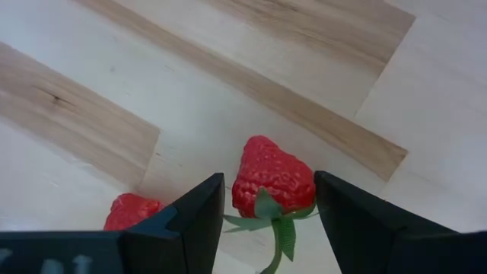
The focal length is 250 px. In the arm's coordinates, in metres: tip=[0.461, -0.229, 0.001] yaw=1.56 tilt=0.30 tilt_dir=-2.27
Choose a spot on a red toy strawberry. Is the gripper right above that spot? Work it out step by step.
Red toy strawberry: at (275, 189)
Spot straight below the gripper: (268, 182)
Gap right in the picture ≈ 0.005 m
Gap up in the picture ≈ 0.005 m (measured parallel to the ground, though from here the point appears below the landing spot)
Picture right, in the arm's axes = (cos(yaw), sin(yaw)) = (cos(1.56), sin(1.56)) = (0.011, 1.000)
Picture up, in the arm's axes = (-sin(yaw), cos(yaw)) = (-1.000, 0.011)
Move = gap right × picture right + gap up × picture up = 0.005 × (0.011, 1.000) + 0.005 × (-1.000, 0.011) = (-0.005, 0.005) m
Target = tip + move = (0.461, -0.229) + (-0.005, 0.005) = (0.456, -0.224) m
Distance to move = √((-0.005)² + 0.005²) = 0.007 m
Lined up (within 0.02 m)? 0.007 < 0.02, so yes
